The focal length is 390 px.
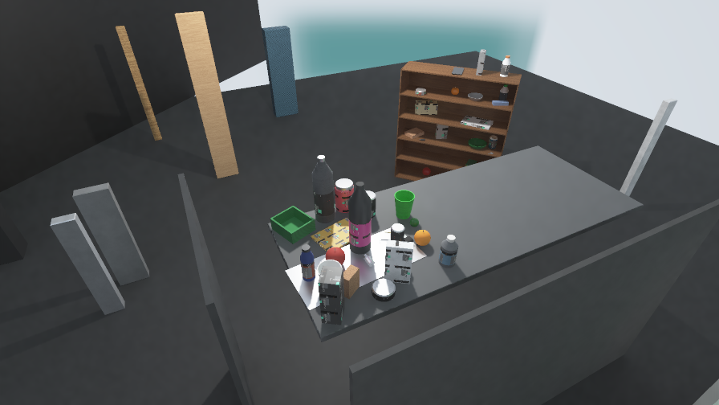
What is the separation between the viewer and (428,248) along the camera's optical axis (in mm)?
1599

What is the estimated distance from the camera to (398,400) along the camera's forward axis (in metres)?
1.151

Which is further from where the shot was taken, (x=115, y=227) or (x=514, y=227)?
(x=115, y=227)

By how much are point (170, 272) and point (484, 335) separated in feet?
7.310

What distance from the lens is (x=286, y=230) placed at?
1606mm

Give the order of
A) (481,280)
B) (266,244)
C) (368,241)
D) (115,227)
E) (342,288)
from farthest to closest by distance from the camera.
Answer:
(266,244) → (481,280) → (115,227) → (368,241) → (342,288)

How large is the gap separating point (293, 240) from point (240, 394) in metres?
0.601

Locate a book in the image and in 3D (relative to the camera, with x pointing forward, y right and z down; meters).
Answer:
(333, 235), at (1.647, -0.110, 0.140)

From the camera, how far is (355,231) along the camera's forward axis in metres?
1.501

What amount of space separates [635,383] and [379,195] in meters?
1.651

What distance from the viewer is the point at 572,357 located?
1.728 m

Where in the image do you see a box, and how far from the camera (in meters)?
(331,295), 1.218 meters

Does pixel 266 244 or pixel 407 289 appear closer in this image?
pixel 407 289

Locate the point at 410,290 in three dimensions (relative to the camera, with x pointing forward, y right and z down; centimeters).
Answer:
(142.2, 18.5, 32.0)

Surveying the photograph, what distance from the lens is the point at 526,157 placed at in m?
2.187

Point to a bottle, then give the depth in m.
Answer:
[323, 191], 1.629 m

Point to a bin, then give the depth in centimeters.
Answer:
(293, 222), 172.8 centimeters

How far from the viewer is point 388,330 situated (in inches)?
90.00

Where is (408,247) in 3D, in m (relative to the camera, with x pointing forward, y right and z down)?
(1.348, 0.170, 0.154)

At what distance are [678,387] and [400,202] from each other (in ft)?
5.825

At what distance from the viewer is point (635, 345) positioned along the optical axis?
7.223 ft
